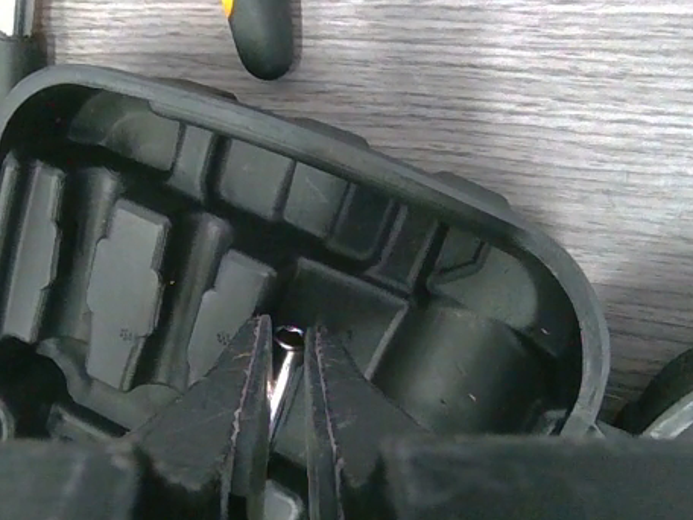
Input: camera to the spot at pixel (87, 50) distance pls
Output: Approximately 5.9 inches.
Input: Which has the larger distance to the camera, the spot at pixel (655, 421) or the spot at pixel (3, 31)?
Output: The spot at pixel (3, 31).
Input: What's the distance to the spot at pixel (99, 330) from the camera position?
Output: Approximately 5.5 inches.
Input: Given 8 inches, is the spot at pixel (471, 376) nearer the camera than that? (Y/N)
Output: Y.
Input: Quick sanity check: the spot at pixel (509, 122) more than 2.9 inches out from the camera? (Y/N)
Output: Y.
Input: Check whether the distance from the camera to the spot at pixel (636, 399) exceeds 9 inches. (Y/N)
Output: N.
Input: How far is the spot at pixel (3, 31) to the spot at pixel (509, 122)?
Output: Approximately 4.7 inches.
